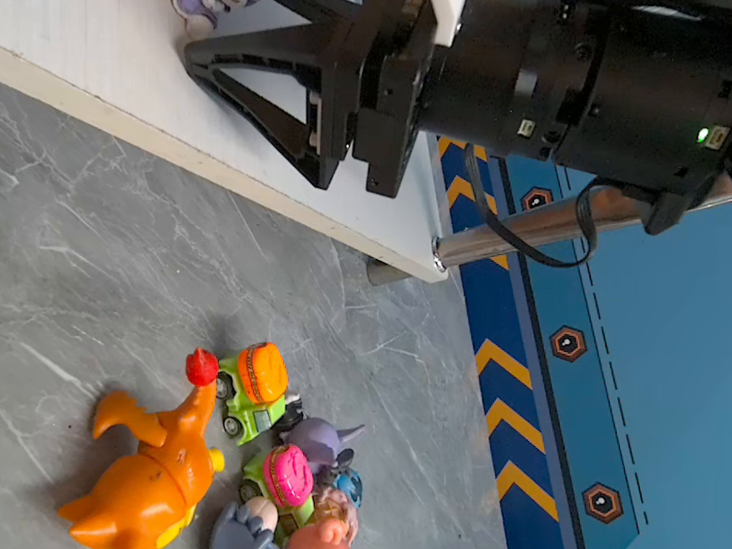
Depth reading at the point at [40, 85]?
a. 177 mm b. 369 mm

a

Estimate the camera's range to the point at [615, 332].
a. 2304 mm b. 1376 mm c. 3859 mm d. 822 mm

d

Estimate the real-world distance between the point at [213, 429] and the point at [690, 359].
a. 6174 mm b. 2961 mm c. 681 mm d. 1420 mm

c

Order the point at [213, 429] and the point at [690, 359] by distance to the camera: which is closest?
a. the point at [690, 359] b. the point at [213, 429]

b

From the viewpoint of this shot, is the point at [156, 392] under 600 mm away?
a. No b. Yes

b

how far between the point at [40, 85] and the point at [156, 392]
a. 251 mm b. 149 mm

b

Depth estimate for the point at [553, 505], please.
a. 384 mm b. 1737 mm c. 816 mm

c

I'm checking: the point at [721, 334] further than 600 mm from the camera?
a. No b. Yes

b

